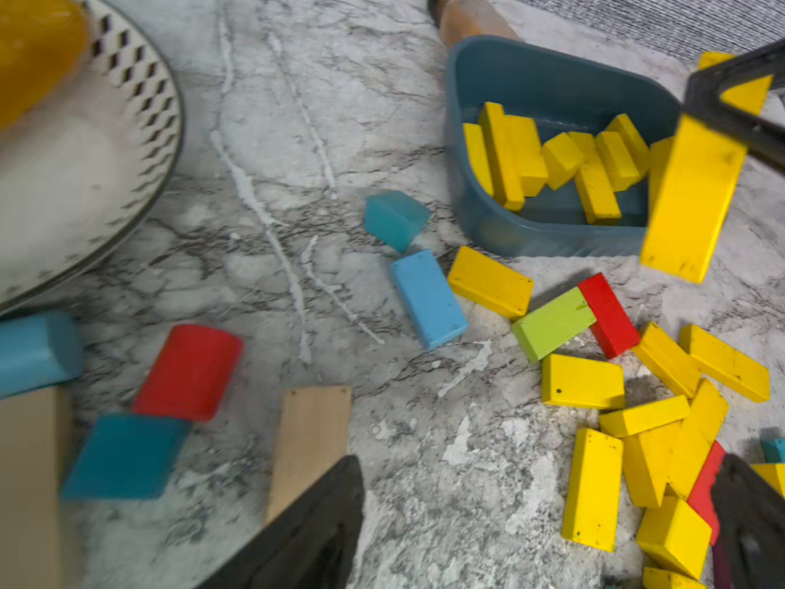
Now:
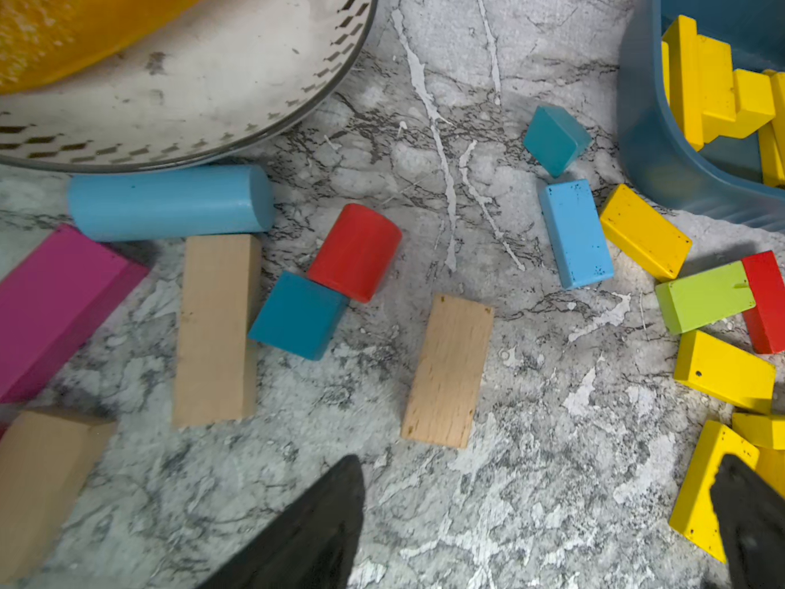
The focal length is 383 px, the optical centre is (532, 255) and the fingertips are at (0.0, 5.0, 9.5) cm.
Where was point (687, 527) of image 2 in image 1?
[574, 531]
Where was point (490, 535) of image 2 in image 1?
out of view
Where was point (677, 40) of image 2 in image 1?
[487, 122]
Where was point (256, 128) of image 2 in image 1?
[51, 273]
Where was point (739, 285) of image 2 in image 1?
[580, 306]
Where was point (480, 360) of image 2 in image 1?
[344, 443]
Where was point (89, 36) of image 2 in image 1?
out of view
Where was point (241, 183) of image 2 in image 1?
[36, 334]
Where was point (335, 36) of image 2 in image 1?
[143, 167]
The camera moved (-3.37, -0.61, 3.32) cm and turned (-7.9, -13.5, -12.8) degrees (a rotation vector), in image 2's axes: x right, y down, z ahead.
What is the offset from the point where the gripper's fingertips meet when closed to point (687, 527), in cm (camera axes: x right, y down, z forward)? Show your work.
In image 1: (574, 531)
Lens distortion: small
Corrected for the turn = (574, 531) rotated by (7.9, 13.5, 12.8) degrees = (606, 477)
Parallax in x = 606 - 687 = -81 px
Pixels from centre = 606 - 532 = 74 px
Depth = (focal length * move right - pixels from centre * move ahead) / parallax = (383 * (-3.37) - 74 * 3.32) / (-81) = (-1290.71 - 245.68) / (-81) = -1536.39 / (-81) = 19.0 cm
Right of the camera ≈ 7.7 cm
Down from the camera ≈ 12.6 cm
From the fingertips = (right, down, depth) - fingertips = (7.7, 12.6, 19.0) - (0.0, 5.0, 9.5) = (7.7, 7.6, 9.5) cm
Between the fingers? no
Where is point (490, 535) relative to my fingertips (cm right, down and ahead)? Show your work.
In image 1: out of view, so can't triangulate
Depth ≈ 18.4 cm
Right of the camera ≈ -2.0 cm
Down from the camera ≈ 12.6 cm
From the fingertips = (right, down, depth) - fingertips = (-2.0, 12.6, 18.4) - (0.0, 5.0, 9.5) = (-2.0, 7.6, 8.9) cm
Between the fingers? no
